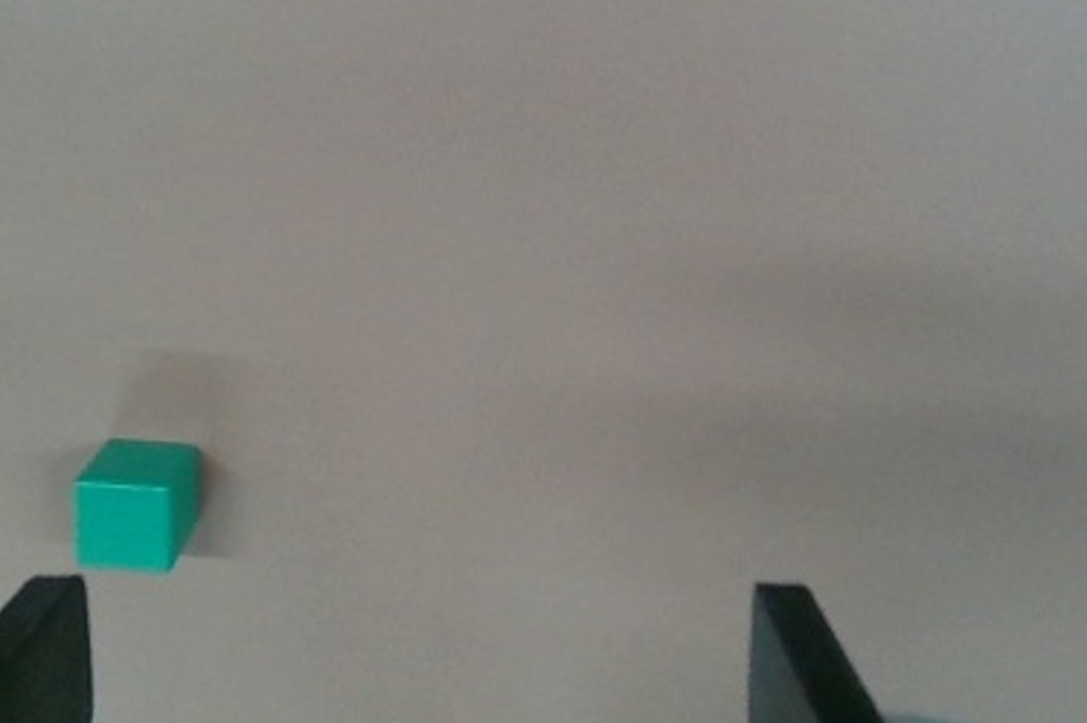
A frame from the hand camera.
Question: I need the width of the blue block @ 140,486.
Answer: 63 mm.

Question: Guess how far the blue block @ 140,486 is from the lens.
Answer: 565 mm.

